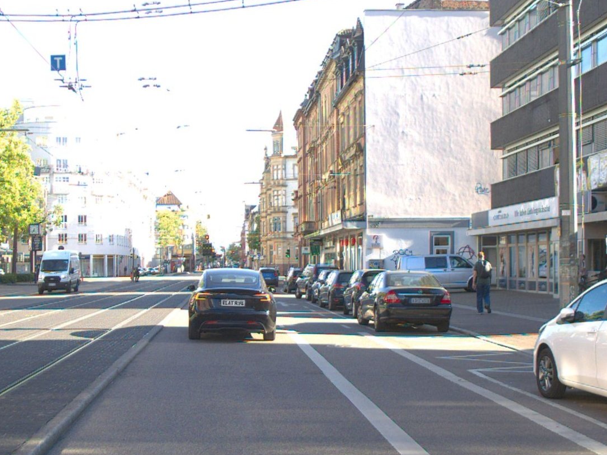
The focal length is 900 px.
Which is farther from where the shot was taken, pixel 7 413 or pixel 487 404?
pixel 487 404

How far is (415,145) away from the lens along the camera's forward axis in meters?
53.8

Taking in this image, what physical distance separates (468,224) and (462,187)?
2073 mm

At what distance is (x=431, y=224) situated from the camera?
5369 cm

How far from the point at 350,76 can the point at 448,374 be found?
4650cm

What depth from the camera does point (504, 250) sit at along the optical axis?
47.5 meters

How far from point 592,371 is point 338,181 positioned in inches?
2191

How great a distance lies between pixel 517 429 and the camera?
340 inches

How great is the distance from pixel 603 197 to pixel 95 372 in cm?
2665

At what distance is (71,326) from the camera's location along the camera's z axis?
69.6ft

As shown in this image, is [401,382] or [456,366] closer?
[401,382]

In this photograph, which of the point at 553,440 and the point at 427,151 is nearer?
the point at 553,440

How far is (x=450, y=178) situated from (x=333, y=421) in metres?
46.1

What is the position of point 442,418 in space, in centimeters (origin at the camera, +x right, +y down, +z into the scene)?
(139, 183, 907)

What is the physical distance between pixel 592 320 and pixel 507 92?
1460 inches

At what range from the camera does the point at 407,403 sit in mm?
10088

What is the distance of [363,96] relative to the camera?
5438 centimetres

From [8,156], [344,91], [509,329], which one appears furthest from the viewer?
[8,156]

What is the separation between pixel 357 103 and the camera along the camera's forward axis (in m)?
56.2

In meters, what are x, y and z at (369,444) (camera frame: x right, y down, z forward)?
(0.57, 1.75, 7.63)

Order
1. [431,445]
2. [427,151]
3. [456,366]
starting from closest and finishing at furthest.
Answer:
[431,445] → [456,366] → [427,151]

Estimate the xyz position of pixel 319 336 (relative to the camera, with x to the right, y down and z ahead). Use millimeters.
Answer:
(336, 2273, 19641)

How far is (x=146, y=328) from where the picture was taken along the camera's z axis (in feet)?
66.0
